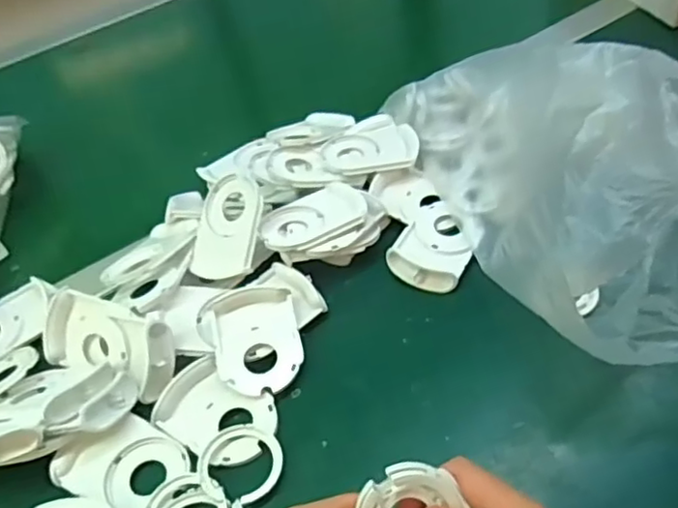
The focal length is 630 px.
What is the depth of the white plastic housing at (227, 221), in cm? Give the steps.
Endpoints: (240, 175), (219, 280)
Physical span ≈ 8.4 cm
Span in pixels = √((240 − 219)² + (280 − 175)²) = 107 px
Distance = focal length × physical span ÷ span in pixels = 630 × 8.4 ÷ 107 = 49.5 cm
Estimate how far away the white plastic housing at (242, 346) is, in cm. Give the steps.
Endpoints: (251, 287), (251, 396)
Physical span ≈ 7.8 cm
Span in pixels = 396 − 287 = 109 px
Distance = focal length × physical span ÷ span in pixels = 630 × 7.8 ÷ 109 = 45.1 cm
